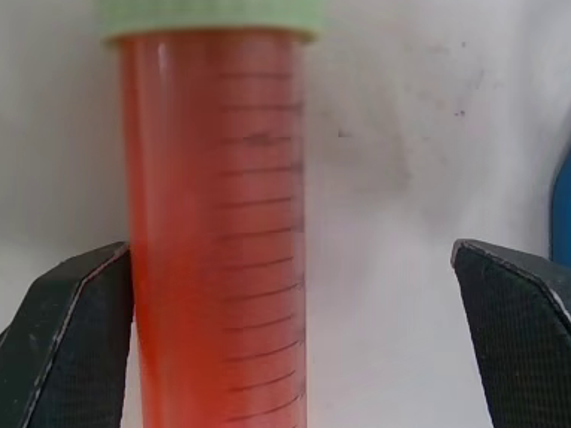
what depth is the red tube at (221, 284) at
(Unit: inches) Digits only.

3.4

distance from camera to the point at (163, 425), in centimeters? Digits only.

9.5

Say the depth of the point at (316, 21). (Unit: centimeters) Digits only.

9.1

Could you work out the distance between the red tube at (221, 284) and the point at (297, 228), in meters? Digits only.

0.016

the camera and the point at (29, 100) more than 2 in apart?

yes

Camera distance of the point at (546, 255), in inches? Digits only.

5.0

